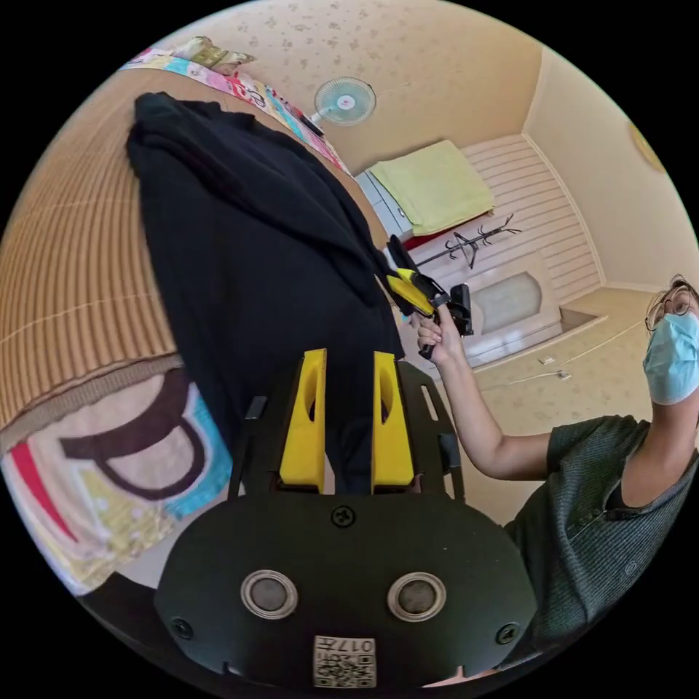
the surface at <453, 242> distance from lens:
2.29m
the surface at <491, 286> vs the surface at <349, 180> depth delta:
1.30m
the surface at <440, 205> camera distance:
1.93m
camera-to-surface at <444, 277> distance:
2.56m
